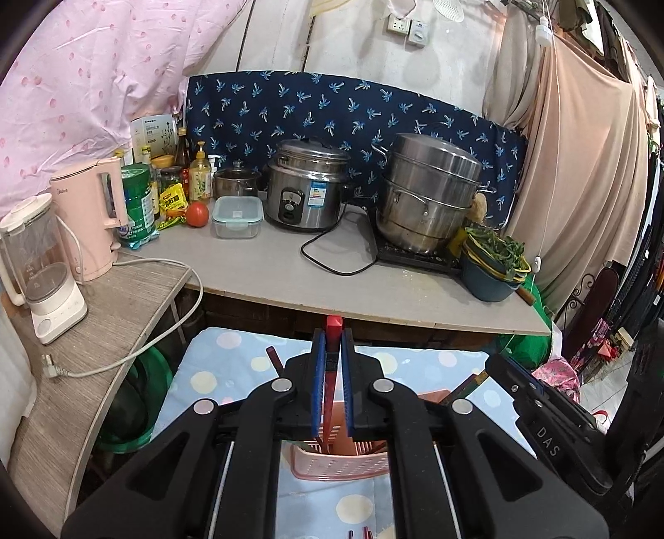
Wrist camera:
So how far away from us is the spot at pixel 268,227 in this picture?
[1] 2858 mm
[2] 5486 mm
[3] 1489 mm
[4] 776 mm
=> 4
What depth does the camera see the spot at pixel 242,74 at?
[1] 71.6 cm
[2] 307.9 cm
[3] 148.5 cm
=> 1
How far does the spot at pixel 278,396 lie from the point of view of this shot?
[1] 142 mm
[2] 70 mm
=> 2
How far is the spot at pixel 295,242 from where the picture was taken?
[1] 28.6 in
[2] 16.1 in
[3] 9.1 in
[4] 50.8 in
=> 1
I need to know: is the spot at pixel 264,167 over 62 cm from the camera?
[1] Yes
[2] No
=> 1
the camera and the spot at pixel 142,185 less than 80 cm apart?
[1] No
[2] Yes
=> 2
